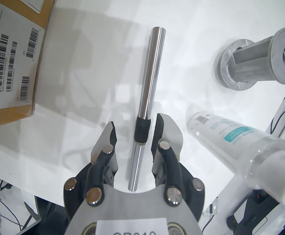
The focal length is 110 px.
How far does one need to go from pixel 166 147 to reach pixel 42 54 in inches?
7.43

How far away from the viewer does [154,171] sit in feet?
0.288

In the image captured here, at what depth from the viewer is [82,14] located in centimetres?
11.7

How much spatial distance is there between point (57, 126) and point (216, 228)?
5.507 ft

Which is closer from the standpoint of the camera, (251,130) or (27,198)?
(251,130)

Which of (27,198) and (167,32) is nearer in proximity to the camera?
(167,32)

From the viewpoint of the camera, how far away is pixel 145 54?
0.422 ft

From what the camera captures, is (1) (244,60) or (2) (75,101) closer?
(1) (244,60)

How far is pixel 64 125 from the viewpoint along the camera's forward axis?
16.0cm

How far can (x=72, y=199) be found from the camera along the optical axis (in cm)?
6.1

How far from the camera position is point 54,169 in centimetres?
18.5

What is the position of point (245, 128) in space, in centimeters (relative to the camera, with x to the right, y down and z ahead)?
(8.4, 0.9, 8.0)

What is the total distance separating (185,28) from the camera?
118 millimetres

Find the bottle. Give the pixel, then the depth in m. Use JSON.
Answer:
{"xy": [225, 133], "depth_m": 0.089}

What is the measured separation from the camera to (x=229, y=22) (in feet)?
0.371

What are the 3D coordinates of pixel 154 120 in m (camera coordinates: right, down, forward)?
(0.021, 0.004, 0.153)

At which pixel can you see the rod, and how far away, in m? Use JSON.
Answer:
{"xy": [151, 73], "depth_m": 0.125}

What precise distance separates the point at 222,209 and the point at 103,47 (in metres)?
1.489
